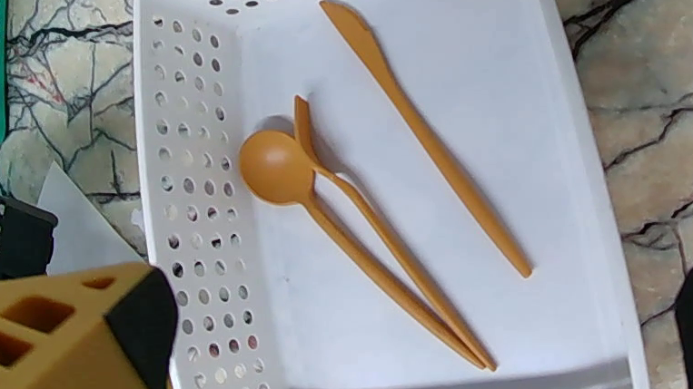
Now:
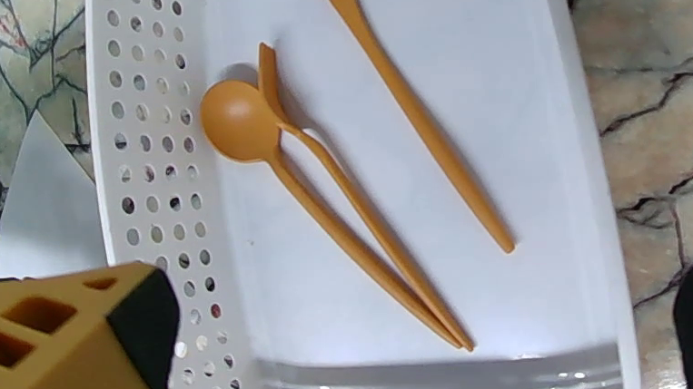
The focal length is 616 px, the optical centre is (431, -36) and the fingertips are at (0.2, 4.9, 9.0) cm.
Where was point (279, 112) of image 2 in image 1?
[313, 158]
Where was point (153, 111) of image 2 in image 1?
[196, 157]
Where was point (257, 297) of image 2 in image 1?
[292, 330]
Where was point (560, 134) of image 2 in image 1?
[570, 169]
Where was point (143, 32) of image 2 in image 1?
[185, 86]
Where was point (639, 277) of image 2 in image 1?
[647, 295]
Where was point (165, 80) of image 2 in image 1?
[206, 130]
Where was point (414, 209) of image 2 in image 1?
[439, 242]
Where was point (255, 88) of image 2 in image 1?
[291, 137]
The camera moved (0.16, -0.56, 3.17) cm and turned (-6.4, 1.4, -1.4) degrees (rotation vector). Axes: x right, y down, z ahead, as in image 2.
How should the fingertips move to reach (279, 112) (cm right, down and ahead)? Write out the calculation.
Same point in image 1: (313, 158)
Lens distortion: too large to triangulate
Depth ≈ 28.6 cm
Right of the camera ≈ -7.4 cm
Down from the camera ≈ 7.2 cm
Offset = (right, down, depth) - fingertips = (-7.4, 7.2, 28.6) - (0.2, 4.9, 9.0) = (-7.6, 2.3, 19.6) cm
Between the fingers? no
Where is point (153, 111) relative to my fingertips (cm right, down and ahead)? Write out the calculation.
Same point in image 1: (196, 157)
Lens distortion: too large to triangulate
Depth ≈ 27.4 cm
Right of the camera ≈ -13.7 cm
Down from the camera ≈ 7.3 cm
Offset = (right, down, depth) - fingertips = (-13.7, 7.3, 27.4) - (0.2, 4.9, 9.0) = (-13.9, 2.4, 18.4) cm
Between the fingers? no
